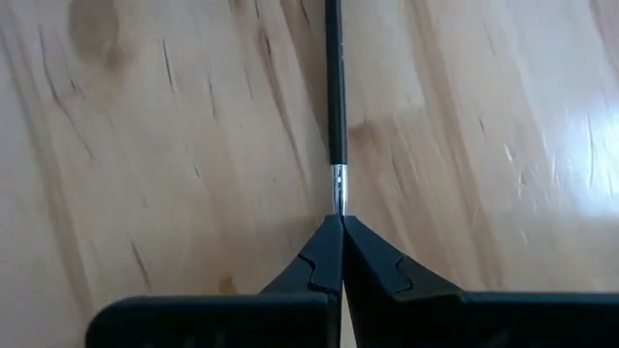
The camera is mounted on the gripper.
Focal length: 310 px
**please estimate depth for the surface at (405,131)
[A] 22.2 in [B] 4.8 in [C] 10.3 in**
[B]

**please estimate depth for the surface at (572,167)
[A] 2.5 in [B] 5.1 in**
[B]

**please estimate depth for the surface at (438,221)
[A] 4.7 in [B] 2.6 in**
[A]

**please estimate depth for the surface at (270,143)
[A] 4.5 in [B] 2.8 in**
[A]

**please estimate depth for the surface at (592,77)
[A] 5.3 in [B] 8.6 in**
[A]

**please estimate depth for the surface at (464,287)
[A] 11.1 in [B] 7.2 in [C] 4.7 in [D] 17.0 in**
[C]

